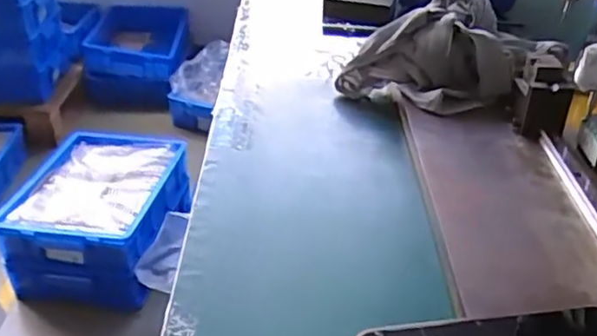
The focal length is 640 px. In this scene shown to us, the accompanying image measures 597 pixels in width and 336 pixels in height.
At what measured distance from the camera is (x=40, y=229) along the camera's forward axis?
1.452 meters

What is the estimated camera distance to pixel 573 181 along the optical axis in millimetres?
508

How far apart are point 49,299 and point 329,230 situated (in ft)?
3.927

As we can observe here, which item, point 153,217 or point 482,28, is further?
point 153,217

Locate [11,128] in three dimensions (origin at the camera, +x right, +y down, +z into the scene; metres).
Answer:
(-0.894, -0.125, 2.084)

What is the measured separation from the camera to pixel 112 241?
1.408 m

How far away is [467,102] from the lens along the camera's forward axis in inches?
25.23

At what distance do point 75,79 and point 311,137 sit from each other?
6.607 feet

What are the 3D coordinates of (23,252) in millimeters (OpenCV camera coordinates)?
(-614, 189, 1495)

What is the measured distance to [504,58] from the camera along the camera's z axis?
663 mm

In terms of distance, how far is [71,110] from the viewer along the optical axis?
7.739ft

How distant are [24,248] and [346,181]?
1.140 m

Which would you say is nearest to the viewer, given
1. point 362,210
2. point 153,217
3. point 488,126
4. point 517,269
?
point 517,269

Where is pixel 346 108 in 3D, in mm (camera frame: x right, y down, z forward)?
(53, -65, 699)

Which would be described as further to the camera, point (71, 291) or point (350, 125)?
point (71, 291)

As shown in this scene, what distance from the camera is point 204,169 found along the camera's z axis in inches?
22.80

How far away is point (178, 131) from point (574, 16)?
1.705 meters

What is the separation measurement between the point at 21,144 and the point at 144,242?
0.861 meters

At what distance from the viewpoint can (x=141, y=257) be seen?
1.437 metres

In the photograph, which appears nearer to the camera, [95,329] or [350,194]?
[350,194]

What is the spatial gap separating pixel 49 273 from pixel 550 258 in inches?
51.11

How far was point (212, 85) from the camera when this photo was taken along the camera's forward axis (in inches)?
86.45

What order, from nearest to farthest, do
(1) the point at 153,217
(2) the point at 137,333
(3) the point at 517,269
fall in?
1. (3) the point at 517,269
2. (2) the point at 137,333
3. (1) the point at 153,217
